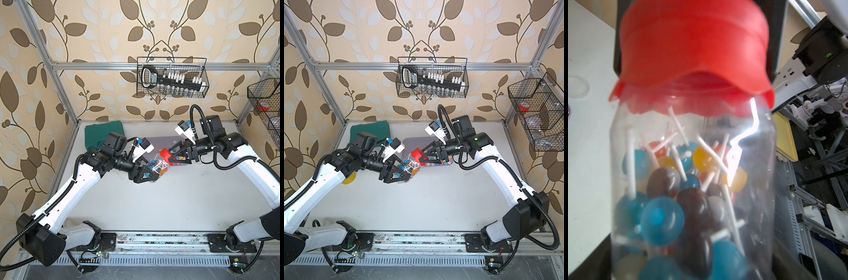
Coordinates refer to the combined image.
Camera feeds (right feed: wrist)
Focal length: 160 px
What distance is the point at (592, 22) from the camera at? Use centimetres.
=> 49
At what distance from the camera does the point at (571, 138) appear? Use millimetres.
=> 309
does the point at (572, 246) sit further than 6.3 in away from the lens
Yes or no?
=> yes
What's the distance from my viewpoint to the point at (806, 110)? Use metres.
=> 1.29
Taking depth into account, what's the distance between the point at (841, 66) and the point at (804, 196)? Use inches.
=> 24
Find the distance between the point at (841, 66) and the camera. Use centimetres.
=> 33
